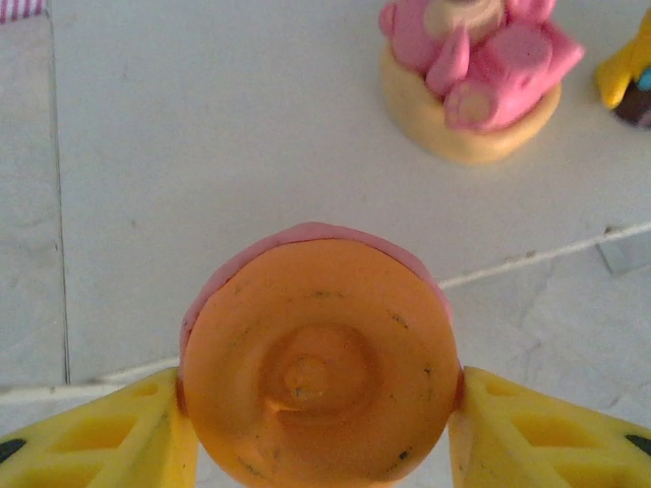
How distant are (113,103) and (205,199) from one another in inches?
2.38

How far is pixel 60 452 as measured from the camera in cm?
6.1

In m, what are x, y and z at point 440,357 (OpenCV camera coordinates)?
(0.024, 0.022, 0.078)

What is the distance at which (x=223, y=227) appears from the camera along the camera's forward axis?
13.6cm

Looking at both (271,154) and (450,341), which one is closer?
(450,341)

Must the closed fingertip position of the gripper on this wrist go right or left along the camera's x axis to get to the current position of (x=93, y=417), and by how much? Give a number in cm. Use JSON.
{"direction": "left", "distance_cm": 4.1}

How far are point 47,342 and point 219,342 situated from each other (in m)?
0.293

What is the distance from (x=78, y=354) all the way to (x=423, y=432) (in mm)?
108

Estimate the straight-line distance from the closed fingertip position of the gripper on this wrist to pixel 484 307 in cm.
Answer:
21.8

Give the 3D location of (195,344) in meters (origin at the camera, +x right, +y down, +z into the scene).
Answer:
(-0.024, 0.019, 0.076)

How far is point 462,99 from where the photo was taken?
4.57 inches

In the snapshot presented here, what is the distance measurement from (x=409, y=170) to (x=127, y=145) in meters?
0.104

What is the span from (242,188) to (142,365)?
6.6cm

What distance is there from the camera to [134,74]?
0.160m

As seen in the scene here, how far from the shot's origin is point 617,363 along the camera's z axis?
26.0 centimetres

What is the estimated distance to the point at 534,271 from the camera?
28.3 cm

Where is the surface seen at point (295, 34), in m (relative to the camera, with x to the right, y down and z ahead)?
(-0.010, -0.085, 0.160)

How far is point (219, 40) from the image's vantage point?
0.532ft

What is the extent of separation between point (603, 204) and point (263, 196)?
0.367 feet

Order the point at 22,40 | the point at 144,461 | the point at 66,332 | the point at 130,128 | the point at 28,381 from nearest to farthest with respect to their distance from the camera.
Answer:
1. the point at 144,461
2. the point at 66,332
3. the point at 130,128
4. the point at 28,381
5. the point at 22,40

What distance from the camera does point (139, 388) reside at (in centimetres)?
8.1

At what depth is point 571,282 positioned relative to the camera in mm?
279

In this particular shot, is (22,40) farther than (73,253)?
Yes

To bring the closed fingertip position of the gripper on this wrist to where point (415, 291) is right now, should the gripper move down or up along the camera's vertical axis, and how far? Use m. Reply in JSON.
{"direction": "up", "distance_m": 0.026}

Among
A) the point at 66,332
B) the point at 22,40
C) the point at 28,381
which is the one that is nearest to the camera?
the point at 66,332

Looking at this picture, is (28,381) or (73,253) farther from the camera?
(28,381)

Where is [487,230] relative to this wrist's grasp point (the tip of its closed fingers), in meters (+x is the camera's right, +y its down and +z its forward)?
(0.053, -0.040, 0.036)
